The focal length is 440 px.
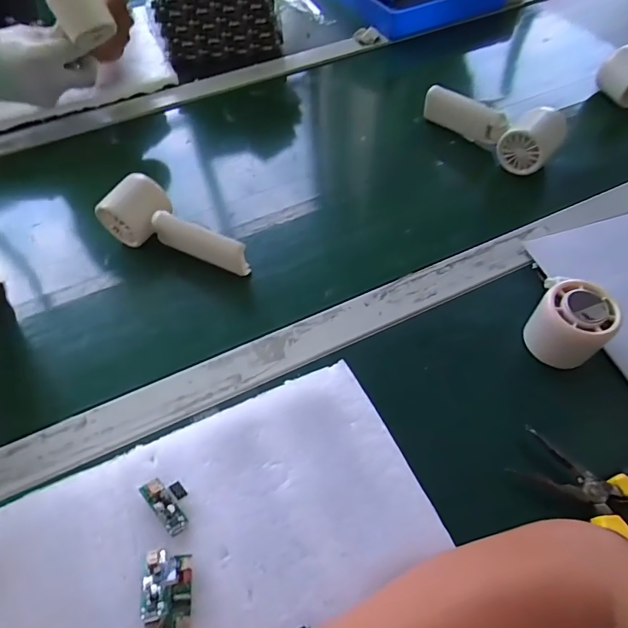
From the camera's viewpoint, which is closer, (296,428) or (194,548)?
(194,548)

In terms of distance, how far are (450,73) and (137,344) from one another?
27.41 inches

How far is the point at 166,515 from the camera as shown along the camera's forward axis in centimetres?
28.1

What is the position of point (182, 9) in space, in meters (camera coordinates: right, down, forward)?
(-0.185, -0.428, 0.615)

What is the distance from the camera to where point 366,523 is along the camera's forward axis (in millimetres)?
282

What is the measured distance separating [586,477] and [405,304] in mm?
192

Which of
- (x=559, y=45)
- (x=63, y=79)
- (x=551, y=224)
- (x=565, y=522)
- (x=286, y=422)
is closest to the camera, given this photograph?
(x=565, y=522)

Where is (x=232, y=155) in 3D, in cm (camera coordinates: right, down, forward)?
(-16.0, -31.4, 86.4)

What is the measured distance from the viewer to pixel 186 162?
0.891m

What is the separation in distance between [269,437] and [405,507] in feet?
0.340

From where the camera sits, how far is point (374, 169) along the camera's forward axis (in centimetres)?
71.5

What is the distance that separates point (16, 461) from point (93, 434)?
2.32 inches

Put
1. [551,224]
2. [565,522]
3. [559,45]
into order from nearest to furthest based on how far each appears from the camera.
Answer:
[565,522]
[551,224]
[559,45]

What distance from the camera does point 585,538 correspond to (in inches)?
9.74

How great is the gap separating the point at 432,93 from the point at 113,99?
440mm

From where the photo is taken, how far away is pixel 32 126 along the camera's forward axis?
59.7 cm

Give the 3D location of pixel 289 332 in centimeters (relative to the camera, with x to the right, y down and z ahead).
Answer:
(-2.3, 1.7, 39.7)

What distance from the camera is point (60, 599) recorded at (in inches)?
10.49

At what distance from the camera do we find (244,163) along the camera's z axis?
86.5 cm

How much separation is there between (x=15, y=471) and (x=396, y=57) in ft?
2.526

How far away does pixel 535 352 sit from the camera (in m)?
0.371

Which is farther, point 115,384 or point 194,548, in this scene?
point 115,384

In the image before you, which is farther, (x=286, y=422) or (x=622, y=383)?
(x=622, y=383)
